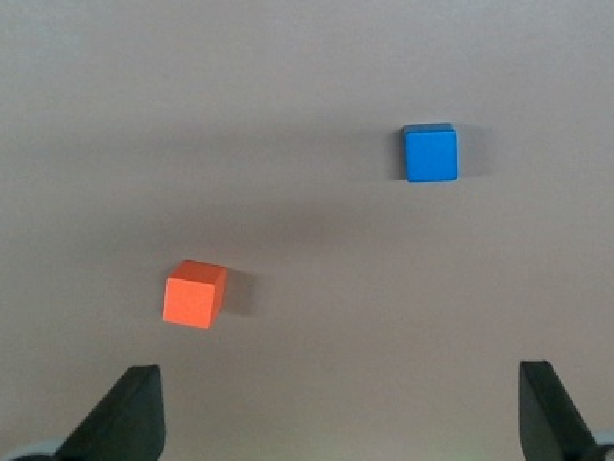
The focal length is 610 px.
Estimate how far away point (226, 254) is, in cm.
65.9
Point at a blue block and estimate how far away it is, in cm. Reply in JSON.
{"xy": [431, 145], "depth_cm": 58.1}
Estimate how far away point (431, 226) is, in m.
0.648
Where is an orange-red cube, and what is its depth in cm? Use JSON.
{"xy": [195, 289], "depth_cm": 61.7}
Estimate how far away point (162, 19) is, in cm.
61.2
